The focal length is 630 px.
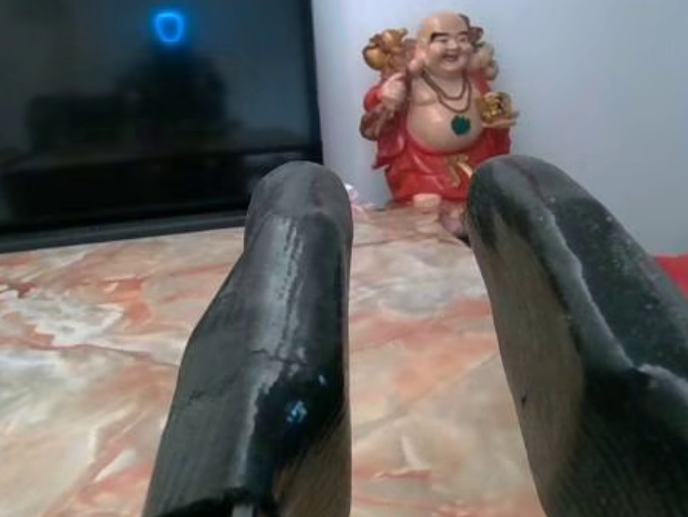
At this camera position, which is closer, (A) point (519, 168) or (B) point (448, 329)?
(A) point (519, 168)

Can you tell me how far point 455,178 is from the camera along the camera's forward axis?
4.242ft

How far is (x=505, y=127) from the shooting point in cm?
128.1

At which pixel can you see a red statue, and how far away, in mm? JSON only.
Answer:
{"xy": [434, 107], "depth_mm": 1250}

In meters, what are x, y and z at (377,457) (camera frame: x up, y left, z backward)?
(-0.115, -0.019, -0.371)

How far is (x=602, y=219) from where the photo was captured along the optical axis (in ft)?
0.241

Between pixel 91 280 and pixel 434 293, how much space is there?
0.396 m

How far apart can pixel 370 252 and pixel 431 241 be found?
8.0 cm

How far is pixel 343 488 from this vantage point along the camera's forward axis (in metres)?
0.074

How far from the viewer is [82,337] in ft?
1.826

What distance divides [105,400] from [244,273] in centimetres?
42.6

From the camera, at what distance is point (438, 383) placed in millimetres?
445

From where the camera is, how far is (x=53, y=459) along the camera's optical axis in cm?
38.8

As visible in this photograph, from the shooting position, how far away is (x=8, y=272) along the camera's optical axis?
0.768 meters

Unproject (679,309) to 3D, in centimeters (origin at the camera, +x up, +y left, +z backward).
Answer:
(-0.5, -3.5, -6.5)

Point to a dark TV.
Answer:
[73, 76]

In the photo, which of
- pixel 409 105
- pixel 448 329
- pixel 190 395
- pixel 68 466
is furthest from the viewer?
pixel 409 105

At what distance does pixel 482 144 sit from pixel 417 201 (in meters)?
0.189

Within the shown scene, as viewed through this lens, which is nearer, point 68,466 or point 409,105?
point 68,466
